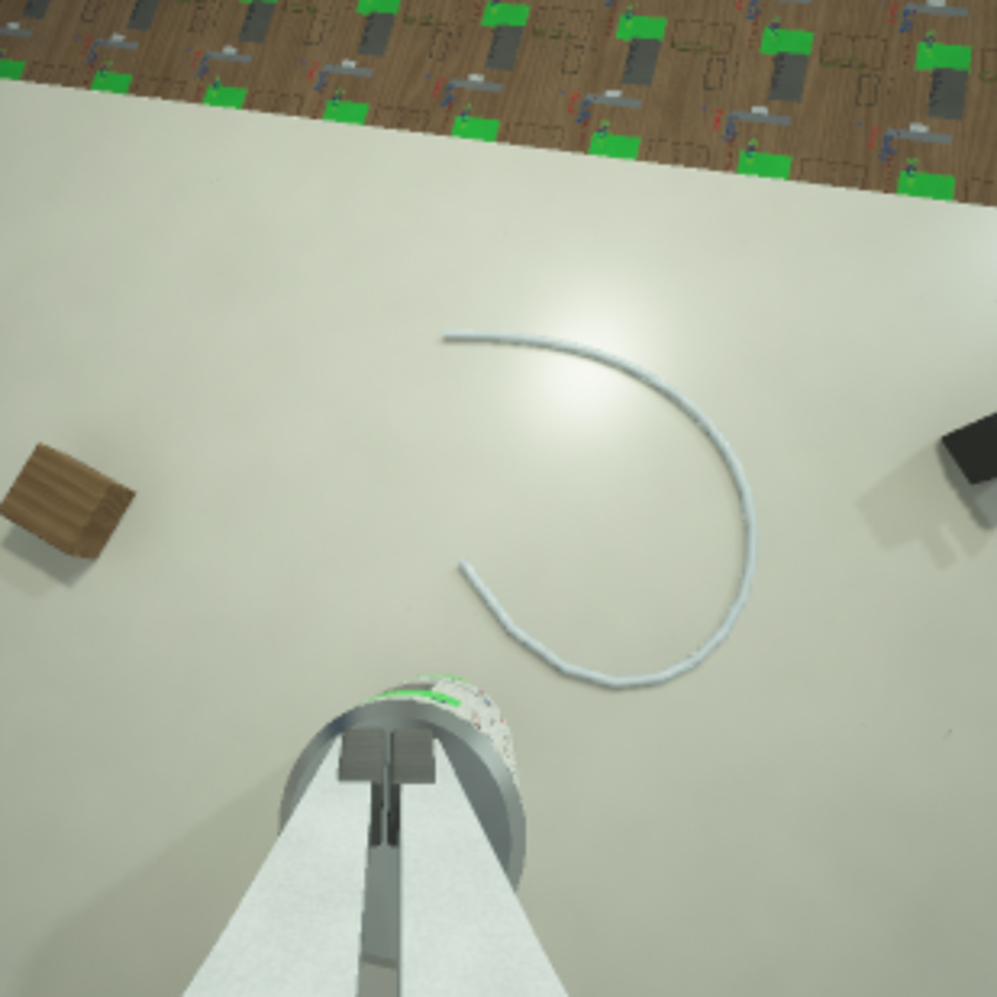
fingertips nearer the surface at (30, 182) or the block near (66, 501)	The block near (66, 501)
